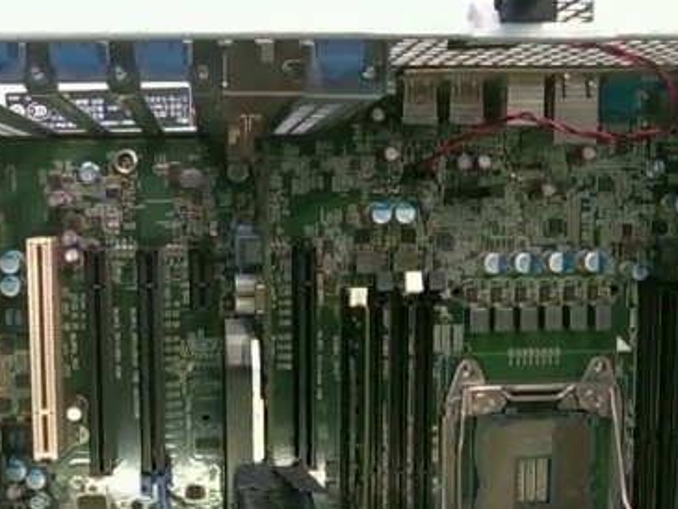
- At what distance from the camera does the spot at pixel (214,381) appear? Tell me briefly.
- Looks like 0.290 m.
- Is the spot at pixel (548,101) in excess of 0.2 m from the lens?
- Yes.
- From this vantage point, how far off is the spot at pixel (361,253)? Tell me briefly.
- Roughly 0.296 m from the viewpoint.
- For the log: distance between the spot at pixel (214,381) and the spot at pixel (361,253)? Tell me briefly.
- Roughly 0.078 m.
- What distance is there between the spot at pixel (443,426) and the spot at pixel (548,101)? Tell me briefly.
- 0.134 m
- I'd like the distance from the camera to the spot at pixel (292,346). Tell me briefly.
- Approximately 0.294 m.
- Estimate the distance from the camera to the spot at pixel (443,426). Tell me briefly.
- 0.307 m or so.
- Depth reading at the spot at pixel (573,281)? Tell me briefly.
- I'd say 0.314 m.
